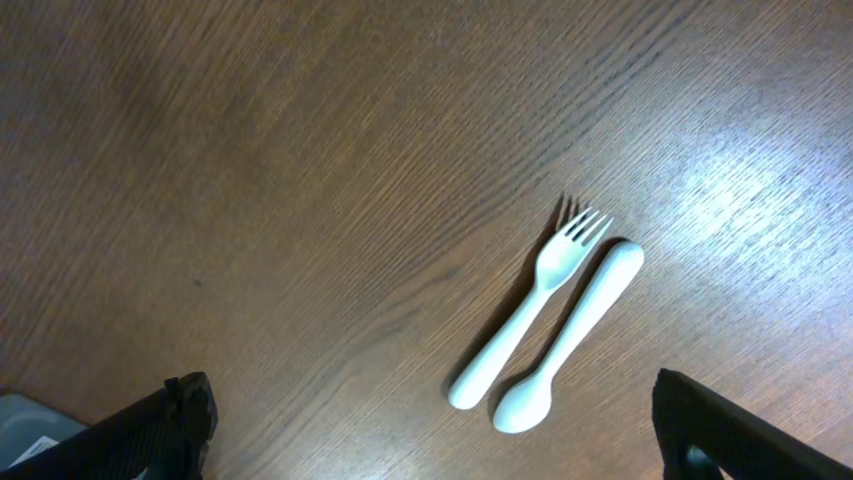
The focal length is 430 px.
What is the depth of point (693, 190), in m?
0.246
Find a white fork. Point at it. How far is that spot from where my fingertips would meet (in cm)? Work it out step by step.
Where the fingertips would meet: pixel (421, 397), depth ≈ 9.5 cm
White fork: pixel (561, 258), depth ≈ 25.5 cm
Ahead = object depth - fingertip depth = 25.5 - 9.5 = 16.0 cm
Right of the fingertips ≈ 8.2 cm
Down from the fingertips ≈ -2.3 cm
Distance = √(ahead² + right² + down²) = √(16.0² + 8.2² + (-2.3)²) = 18.1 cm
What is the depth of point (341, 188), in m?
0.246
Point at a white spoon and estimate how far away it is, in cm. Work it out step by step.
Position in the image: (525, 402)
Edge pixels: (505, 432), (640, 246)
Apparent span = √((640 - 505)² + (432 - 246)²) = 230 px
Physical span ≈ 15.5 cm
Distance from the camera = focal length × physical span / apparent span = 430 × 15.5 / 230 = 29.0 cm
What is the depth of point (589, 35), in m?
0.218
